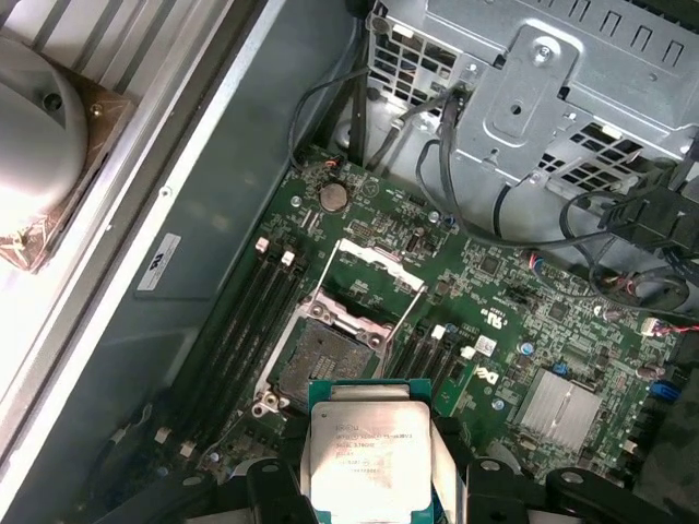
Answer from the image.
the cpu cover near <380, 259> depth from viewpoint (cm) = 31.4
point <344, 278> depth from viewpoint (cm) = 31.4
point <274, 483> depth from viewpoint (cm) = 10.1
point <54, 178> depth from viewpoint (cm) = 31.9
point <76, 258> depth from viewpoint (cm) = 34.1
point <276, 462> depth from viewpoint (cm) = 11.4
